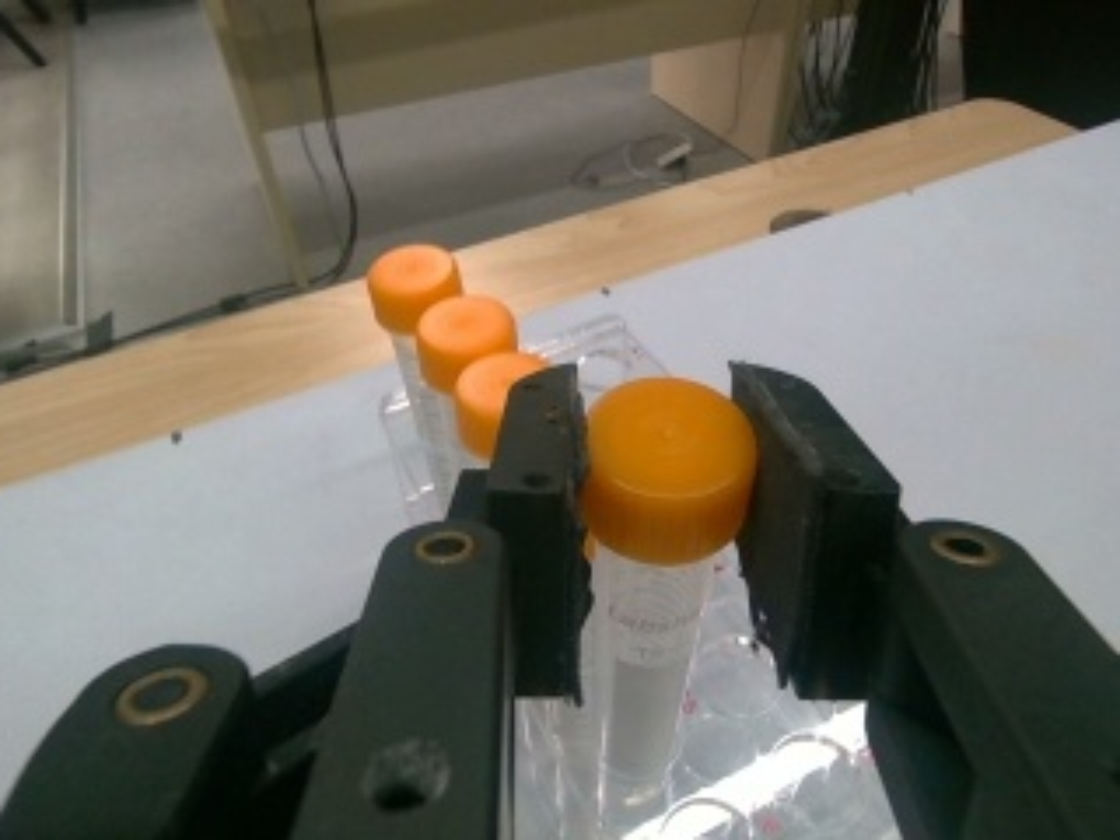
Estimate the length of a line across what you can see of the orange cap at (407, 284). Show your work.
True span ≈ 2.1 cm
Edge pixels: (376, 311), (446, 252)
Span in the image = √((446 - 376)² + (311 - 252)²) = 92 px
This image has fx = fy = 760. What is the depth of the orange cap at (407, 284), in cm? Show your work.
Depth = focal length × true span / span in the image = 760 × 2.1 / 92 = 17.3 cm
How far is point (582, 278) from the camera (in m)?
0.42
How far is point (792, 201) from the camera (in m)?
0.47
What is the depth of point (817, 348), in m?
0.34
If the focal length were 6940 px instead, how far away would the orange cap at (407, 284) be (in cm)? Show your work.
Depth = focal length × true span / span in the image = 6940 × 2.1 / 92 = 158.4 cm
